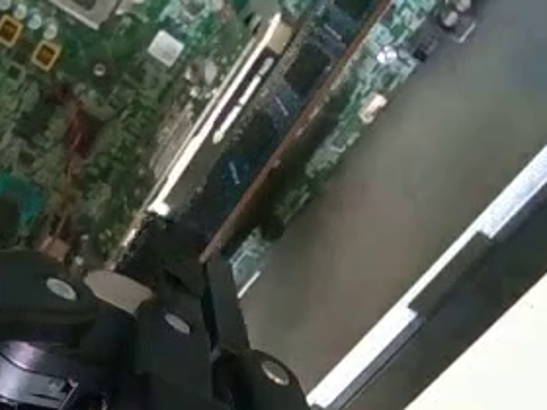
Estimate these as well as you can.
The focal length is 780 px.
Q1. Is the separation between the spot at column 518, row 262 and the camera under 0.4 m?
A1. Yes.

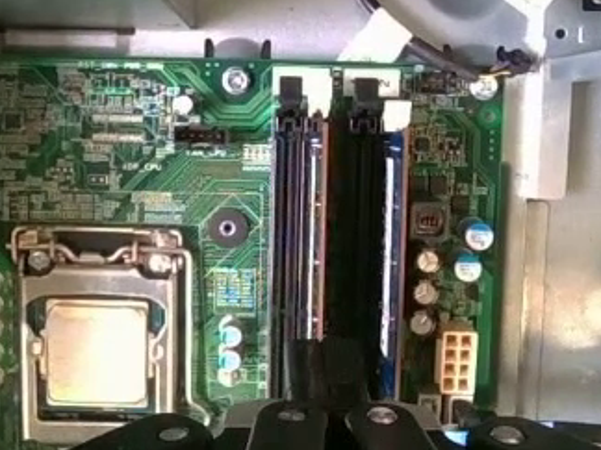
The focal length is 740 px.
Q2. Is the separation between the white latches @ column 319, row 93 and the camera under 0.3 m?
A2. Yes.

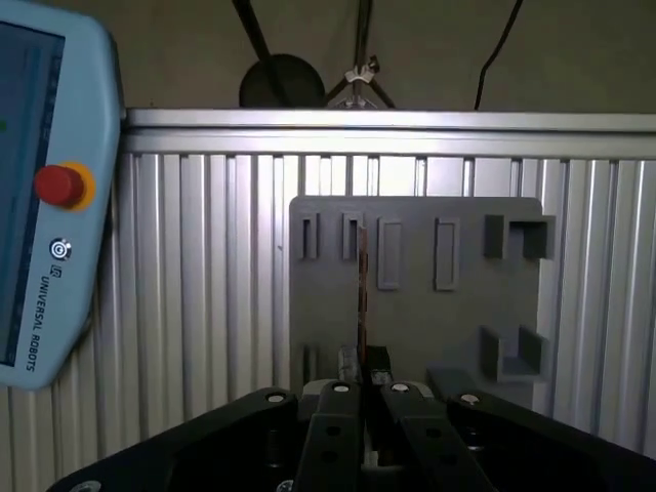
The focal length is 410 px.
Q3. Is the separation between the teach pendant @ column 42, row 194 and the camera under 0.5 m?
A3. Yes.

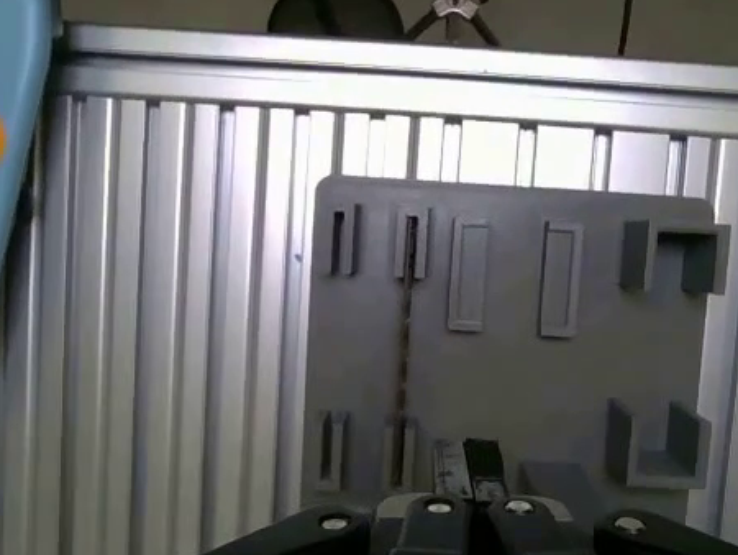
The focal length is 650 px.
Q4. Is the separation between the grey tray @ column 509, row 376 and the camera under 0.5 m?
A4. Yes.

